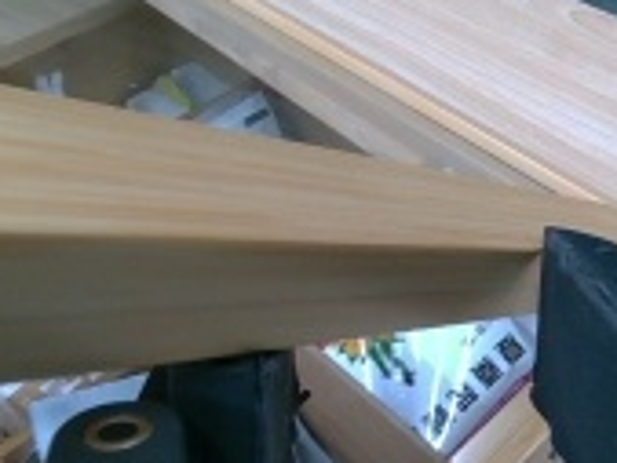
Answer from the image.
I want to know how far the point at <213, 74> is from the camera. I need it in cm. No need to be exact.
I'd estimate 31 cm.
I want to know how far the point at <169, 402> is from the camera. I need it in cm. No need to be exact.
I'd estimate 8 cm.
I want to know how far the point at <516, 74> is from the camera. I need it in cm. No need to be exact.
I'd estimate 39 cm.
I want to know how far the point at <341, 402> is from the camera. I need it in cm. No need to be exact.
I'd estimate 19 cm.
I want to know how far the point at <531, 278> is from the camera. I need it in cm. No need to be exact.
I'd estimate 11 cm.
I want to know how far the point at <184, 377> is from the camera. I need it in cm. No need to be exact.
I'd estimate 8 cm.
